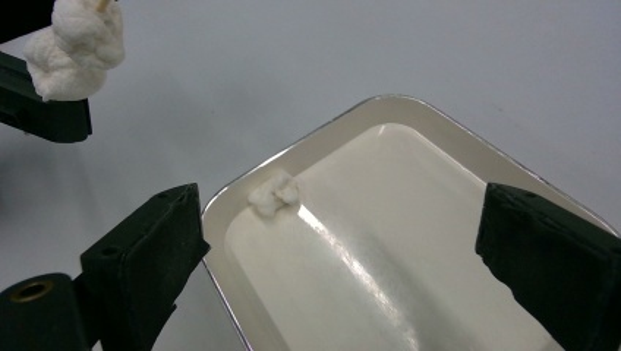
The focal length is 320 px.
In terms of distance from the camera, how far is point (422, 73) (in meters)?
0.230

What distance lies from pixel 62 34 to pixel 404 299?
0.537 feet

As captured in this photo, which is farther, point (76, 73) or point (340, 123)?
point (340, 123)

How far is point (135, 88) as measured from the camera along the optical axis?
0.266 m

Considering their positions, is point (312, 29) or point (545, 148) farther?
point (312, 29)

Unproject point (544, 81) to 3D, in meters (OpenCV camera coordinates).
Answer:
(0.156, -0.063, 0.210)

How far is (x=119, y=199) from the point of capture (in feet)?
0.652

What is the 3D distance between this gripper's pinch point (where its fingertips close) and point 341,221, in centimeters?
6.0

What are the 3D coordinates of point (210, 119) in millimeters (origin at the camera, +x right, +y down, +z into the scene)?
(-73, -41, 231)

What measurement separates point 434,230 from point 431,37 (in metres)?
0.171

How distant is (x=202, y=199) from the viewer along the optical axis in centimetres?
19.0

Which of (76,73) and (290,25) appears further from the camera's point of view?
(290,25)

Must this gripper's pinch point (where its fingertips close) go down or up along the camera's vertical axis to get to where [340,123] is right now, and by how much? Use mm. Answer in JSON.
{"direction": "up", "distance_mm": 37}

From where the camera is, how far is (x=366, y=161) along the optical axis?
18.9cm

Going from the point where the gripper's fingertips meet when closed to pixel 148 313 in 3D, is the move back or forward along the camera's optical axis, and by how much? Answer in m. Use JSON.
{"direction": "back", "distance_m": 0.048}

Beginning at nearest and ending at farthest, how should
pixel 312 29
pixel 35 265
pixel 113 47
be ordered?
1. pixel 113 47
2. pixel 35 265
3. pixel 312 29

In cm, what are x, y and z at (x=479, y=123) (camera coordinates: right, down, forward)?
(10.5, -3.2, 19.6)

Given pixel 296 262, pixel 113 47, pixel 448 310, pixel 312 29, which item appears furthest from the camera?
pixel 312 29

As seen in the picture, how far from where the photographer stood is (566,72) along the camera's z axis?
212mm

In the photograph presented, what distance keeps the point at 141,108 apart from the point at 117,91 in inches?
1.54

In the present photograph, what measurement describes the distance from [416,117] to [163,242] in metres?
0.163

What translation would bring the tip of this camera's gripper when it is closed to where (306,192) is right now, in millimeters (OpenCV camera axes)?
(-11, 3, 70)

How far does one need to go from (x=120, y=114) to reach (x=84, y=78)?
0.497 feet

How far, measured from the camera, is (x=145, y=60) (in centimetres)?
28.9

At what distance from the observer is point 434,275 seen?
0.480ft

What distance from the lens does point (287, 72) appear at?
9.89 inches

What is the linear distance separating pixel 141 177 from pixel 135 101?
8.4cm
